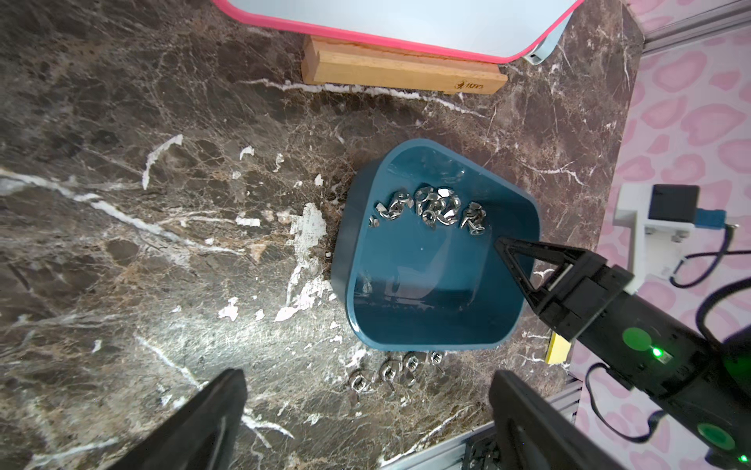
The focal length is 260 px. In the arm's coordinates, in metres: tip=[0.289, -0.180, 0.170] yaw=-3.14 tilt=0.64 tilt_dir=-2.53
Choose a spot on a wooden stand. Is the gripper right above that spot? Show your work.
Wooden stand: at (337, 61)
Spot straight below the gripper: (272, 277)
Gap right in the image ≈ 0.032 m
Gap up in the image ≈ 0.144 m
Image right, in the arm's axes = (cos(yaw), sin(yaw)) = (cos(-3.14), sin(-3.14)) = (-1.000, -0.002)
Image up, in the arm's axes = (-sin(yaw), cos(yaw)) = (0.002, -1.000)
Move = gap right × image right + gap up × image up = 0.032 × (-1.000, -0.002) + 0.144 × (0.002, -1.000) = (-0.032, -0.144) m
Target = tip + move = (0.289, -0.180) + (-0.032, -0.144) = (0.257, -0.324) m
Distance to move = √((-0.032)² + (-0.144)²) = 0.148 m
Lined up (within 0.02 m)? 0.148 ≥ 0.02, so no
